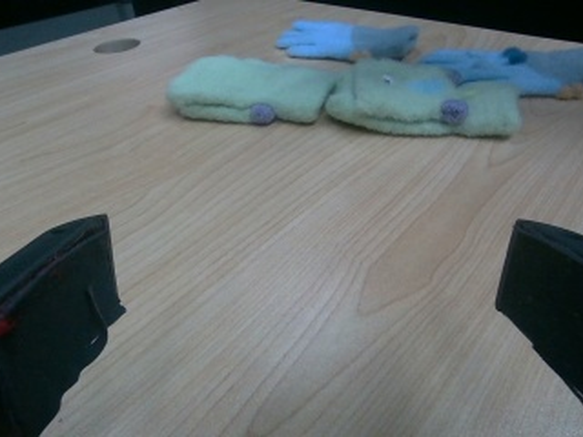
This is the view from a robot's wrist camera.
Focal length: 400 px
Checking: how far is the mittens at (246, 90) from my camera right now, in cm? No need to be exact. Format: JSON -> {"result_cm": 27}
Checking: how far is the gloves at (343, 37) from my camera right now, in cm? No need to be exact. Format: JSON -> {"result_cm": 37}
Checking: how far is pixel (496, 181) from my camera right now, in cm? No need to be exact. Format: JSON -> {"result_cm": 21}
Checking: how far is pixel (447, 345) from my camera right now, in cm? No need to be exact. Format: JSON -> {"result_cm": 14}
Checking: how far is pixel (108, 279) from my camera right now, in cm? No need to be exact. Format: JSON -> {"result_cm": 8}
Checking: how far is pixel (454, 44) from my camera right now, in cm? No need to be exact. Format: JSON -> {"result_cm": 38}
